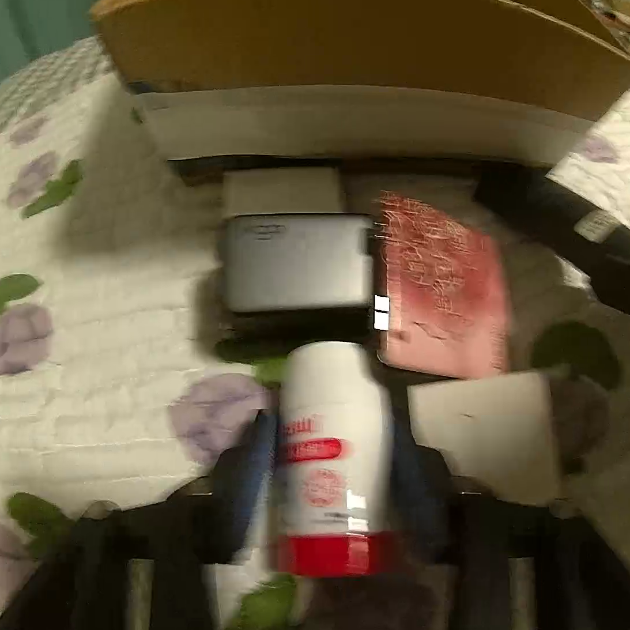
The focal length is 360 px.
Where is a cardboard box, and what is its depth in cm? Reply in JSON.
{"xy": [276, 45], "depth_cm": 8.7}
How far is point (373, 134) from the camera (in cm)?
13.3
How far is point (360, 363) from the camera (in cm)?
11.4
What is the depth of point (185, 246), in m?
0.152
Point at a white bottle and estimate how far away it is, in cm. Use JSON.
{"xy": [334, 441], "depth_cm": 9.7}
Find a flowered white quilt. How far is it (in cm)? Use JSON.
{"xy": [52, 371], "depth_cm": 11.5}
